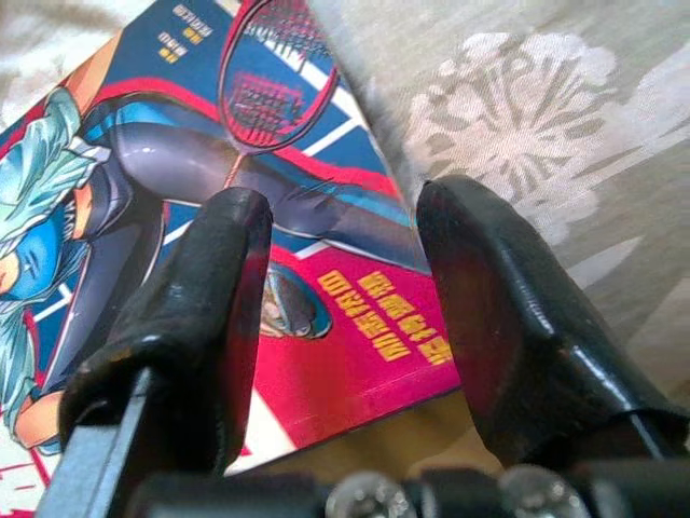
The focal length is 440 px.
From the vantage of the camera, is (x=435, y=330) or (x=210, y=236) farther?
(x=435, y=330)

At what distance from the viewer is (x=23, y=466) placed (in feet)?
0.458

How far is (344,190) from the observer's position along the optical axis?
120 millimetres

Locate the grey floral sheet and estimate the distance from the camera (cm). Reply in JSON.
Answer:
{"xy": [539, 119], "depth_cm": 11.8}

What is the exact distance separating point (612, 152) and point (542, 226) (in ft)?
0.084

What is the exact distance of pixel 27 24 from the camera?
204 millimetres

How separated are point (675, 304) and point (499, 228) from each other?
70 mm

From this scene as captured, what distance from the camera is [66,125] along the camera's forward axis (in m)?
0.156

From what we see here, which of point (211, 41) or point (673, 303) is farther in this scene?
point (211, 41)

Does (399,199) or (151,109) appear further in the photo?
(151,109)

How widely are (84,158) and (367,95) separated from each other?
0.103 meters

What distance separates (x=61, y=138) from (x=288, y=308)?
0.366 feet

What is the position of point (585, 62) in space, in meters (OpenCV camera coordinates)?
(0.067, -0.053, 0.117)

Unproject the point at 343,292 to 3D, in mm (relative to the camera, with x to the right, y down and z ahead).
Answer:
(0, 10, 114)

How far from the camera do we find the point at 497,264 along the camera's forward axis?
0.212ft

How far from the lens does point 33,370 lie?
0.473 ft

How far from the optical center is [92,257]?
0.479 ft

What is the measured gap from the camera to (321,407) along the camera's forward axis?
110 mm
